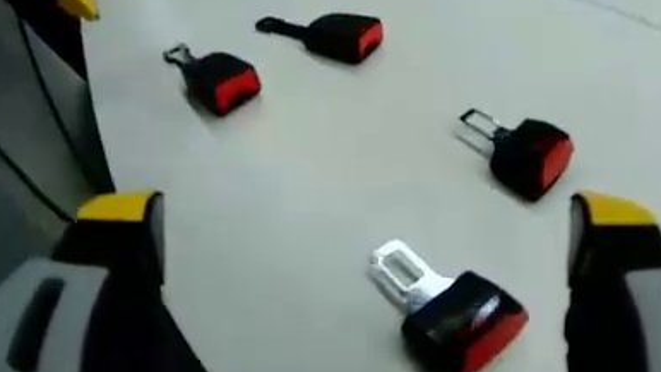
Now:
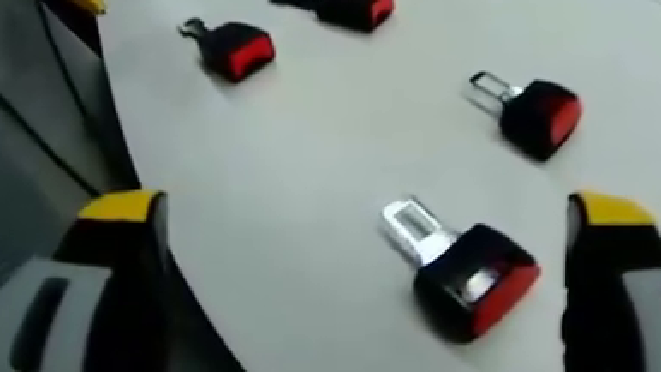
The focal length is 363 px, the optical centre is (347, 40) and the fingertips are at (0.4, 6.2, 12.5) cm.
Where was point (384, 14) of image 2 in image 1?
[372, 46]
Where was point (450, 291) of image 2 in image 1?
[438, 337]
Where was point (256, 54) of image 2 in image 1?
[241, 87]
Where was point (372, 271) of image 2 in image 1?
[360, 314]
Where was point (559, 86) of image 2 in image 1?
[550, 126]
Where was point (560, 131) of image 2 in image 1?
[551, 172]
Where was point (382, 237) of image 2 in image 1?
[371, 281]
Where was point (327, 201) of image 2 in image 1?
[315, 243]
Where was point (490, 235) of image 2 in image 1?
[479, 283]
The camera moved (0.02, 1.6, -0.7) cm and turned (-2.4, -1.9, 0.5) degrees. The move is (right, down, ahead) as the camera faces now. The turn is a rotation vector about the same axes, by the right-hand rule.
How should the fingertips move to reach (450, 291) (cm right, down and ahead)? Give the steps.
Match in image 1: (438, 337)
Lens distortion: too large to triangulate
Estimated depth: about 12.4 cm
Right of the camera: about 4.4 cm
Down from the camera: about 10.8 cm
Offset = (right, down, depth) - fingertips = (4.4, 10.8, 12.4) - (0.4, 6.2, 12.5) = (4.0, 4.6, -0.1) cm
Would the fingertips close on that exact spot? no
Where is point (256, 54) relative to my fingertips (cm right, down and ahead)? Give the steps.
Match in image 1: (241, 87)
Lens distortion: too large to triangulate
Estimated depth: about 30.7 cm
Right of the camera: about -7.9 cm
Down from the camera: about 1.2 cm
Offset = (right, down, depth) - fingertips = (-7.9, 1.2, 30.7) - (0.4, 6.2, 12.5) = (-8.3, -5.0, 18.2) cm
Would the fingertips close on that exact spot? no
